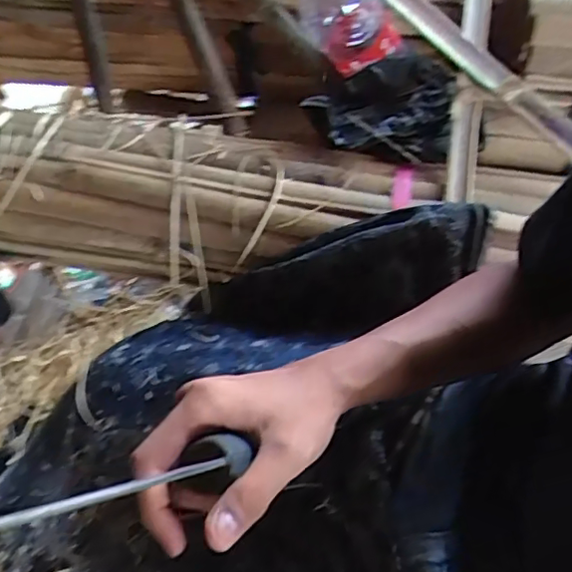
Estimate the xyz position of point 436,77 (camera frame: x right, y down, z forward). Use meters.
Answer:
(0.190, -0.262, 0.732)

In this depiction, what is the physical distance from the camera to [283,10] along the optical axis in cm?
77.7

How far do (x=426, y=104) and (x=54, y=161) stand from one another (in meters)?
0.443

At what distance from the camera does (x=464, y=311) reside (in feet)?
1.478

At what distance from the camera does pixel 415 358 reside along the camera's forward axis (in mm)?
420

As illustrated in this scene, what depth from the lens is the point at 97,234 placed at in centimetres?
68.6

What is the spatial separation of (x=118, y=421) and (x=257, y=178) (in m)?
0.307

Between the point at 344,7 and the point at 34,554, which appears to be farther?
the point at 34,554

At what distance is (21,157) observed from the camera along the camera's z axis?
0.691 metres

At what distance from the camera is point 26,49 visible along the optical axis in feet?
2.832

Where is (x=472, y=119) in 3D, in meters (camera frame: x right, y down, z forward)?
(0.211, -0.189, 0.659)

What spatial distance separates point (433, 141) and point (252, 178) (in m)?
0.218

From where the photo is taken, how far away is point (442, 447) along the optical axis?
49.9 cm

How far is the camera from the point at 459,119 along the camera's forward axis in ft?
2.163

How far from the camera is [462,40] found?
26.62 inches

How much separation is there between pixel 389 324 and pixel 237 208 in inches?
11.08

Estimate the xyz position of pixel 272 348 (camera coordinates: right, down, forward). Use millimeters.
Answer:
(-14, 64, 597)

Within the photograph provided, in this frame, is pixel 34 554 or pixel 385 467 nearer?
pixel 385 467

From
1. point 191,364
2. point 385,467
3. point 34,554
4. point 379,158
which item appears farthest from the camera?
point 34,554

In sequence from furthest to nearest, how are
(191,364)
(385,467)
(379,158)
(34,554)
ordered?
1. (34,554)
2. (379,158)
3. (191,364)
4. (385,467)

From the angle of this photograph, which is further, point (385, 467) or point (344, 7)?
point (344, 7)

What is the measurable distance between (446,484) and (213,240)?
358 millimetres

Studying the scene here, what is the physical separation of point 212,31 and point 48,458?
2.069 feet
